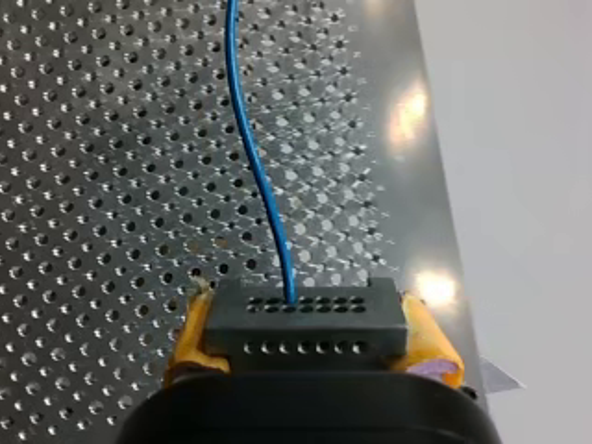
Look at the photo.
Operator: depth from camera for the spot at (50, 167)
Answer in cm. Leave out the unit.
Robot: 39.8
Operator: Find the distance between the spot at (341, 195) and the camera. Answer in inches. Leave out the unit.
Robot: 16.0
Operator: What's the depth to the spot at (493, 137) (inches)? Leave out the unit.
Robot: 16.6
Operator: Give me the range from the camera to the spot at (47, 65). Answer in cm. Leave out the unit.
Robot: 40.4
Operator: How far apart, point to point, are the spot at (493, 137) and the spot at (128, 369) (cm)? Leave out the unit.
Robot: 31.4
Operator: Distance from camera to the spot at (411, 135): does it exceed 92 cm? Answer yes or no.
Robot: No
